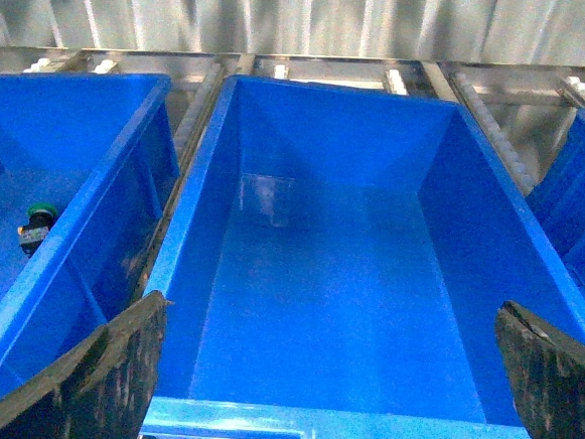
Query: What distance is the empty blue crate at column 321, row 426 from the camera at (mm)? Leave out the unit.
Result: 218
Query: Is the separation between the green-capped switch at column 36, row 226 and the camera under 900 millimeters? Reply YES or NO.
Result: YES
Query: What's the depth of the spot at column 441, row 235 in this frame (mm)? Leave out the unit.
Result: 584
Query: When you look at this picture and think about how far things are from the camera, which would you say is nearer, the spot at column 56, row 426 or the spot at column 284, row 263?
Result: spot at column 56, row 426
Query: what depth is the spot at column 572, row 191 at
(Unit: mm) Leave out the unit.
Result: 532
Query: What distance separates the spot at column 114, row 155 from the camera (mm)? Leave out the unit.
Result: 412
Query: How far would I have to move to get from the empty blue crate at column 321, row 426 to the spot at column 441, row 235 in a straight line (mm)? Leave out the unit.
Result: 427
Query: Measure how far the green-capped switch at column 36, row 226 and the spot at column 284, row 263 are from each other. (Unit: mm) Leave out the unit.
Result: 338
